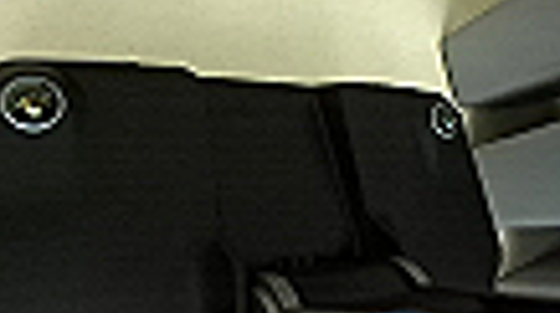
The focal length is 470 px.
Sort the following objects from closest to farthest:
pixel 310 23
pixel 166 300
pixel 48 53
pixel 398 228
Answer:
pixel 166 300 < pixel 398 228 < pixel 48 53 < pixel 310 23

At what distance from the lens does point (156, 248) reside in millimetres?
458

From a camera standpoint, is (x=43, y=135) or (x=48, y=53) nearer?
(x=43, y=135)

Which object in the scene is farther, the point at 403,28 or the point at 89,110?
the point at 403,28

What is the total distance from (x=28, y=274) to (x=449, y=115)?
57.1cm

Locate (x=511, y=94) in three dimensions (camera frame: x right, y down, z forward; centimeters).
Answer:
(51.8, -13.9, 102.8)

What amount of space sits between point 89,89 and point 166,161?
0.107 metres

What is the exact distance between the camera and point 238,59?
2.960 ft

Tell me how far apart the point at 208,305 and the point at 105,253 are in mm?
108

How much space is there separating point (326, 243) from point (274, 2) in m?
0.594

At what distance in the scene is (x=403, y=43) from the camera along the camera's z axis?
3.656 feet

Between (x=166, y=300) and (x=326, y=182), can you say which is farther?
(x=326, y=182)

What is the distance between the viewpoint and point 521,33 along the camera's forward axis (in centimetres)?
97.1

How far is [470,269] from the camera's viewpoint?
62.9cm

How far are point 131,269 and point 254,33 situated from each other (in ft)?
1.986

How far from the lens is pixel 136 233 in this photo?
0.457m

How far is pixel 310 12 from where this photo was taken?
100.5cm

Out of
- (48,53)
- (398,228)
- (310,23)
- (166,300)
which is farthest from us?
(310,23)

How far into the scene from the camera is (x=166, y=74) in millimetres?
516

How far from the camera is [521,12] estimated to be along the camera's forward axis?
966 millimetres

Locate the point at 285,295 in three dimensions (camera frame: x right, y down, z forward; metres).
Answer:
(0.005, 0.120, 0.408)

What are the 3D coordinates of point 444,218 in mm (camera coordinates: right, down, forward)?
(224, 84, 632)

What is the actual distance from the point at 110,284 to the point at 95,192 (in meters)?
0.088
